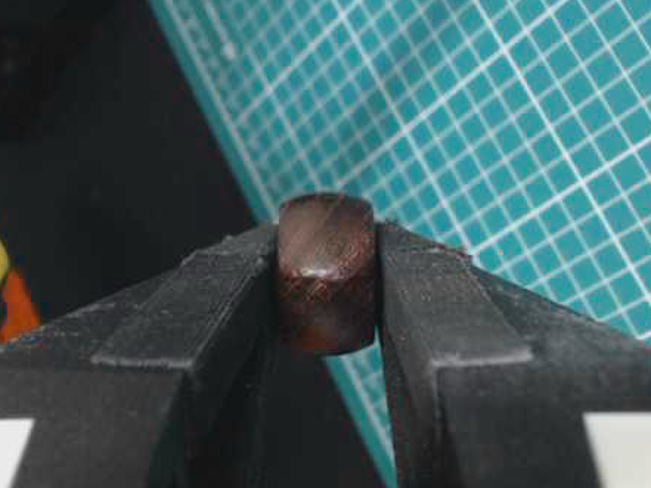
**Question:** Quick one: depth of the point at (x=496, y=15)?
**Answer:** It's roughly 300 millimetres from the lens.

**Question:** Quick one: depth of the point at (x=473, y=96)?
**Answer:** It's roughly 312 millimetres from the lens.

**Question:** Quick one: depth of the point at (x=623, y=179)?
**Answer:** It's roughly 279 millimetres from the lens.

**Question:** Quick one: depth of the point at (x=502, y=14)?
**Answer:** It's roughly 298 millimetres from the lens.

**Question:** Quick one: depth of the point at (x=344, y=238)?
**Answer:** It's roughly 139 millimetres from the lens.

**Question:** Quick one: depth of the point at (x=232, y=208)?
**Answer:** It's roughly 411 millimetres from the lens.

